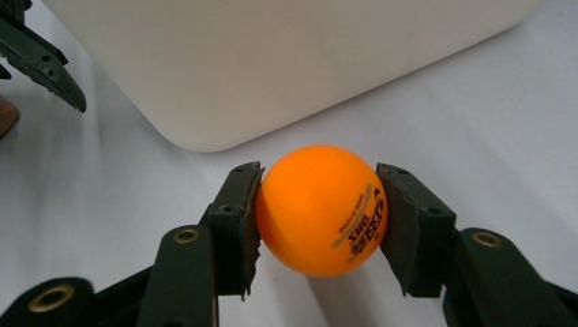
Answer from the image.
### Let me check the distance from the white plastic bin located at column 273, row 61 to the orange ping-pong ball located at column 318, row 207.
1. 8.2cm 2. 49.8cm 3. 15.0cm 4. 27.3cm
1.

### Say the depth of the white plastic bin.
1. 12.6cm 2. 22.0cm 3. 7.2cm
1.

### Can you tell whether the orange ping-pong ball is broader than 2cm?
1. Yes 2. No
1.

